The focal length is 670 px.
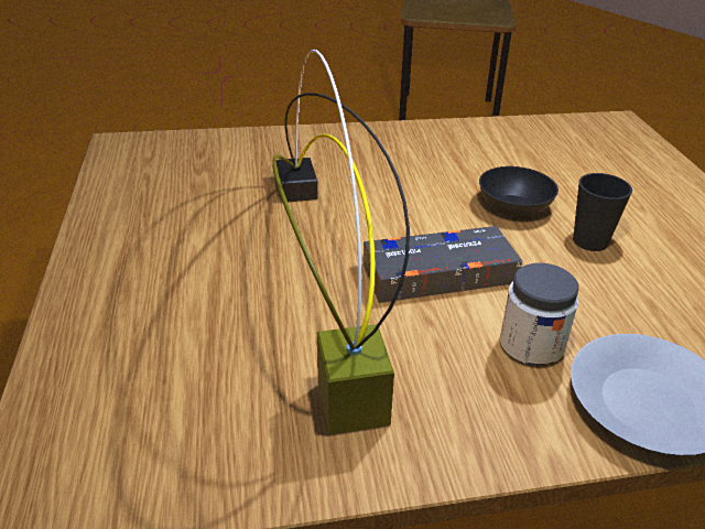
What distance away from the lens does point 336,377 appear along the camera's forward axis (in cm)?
62.4

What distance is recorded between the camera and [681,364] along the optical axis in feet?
2.396

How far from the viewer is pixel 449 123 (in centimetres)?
126.1

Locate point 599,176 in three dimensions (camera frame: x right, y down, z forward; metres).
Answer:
(0.346, -0.122, 0.923)

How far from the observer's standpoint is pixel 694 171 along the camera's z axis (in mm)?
1128

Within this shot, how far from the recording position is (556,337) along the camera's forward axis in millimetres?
718

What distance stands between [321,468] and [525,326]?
0.861 ft

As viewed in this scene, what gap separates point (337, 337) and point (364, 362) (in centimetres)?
4.2

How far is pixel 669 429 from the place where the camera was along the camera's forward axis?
66.9cm

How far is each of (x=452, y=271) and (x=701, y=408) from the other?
0.314 metres

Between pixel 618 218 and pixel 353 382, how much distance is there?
48.3 cm

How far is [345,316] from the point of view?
0.811 metres

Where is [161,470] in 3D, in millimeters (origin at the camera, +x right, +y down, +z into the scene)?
(-177, 191, 634)

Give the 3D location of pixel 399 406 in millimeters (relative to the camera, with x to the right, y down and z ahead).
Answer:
(49, 147, 698)

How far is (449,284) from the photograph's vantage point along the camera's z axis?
84.2cm

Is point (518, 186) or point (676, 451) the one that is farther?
point (518, 186)

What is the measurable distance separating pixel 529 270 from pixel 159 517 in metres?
0.442

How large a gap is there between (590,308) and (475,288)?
146mm

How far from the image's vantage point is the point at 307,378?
72.9cm
